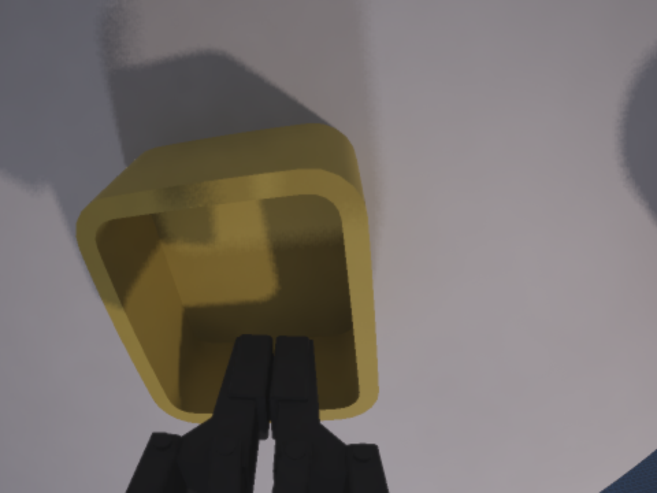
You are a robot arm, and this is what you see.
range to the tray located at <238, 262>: 17 cm
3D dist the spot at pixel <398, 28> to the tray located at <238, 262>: 10 cm
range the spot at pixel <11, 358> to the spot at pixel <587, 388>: 34 cm
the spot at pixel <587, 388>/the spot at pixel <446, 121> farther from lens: The spot at pixel <587, 388>
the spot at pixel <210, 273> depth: 17 cm
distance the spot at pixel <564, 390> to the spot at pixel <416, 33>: 21 cm
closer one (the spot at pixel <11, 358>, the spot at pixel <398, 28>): The spot at pixel <398, 28>
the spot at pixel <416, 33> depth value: 13 cm
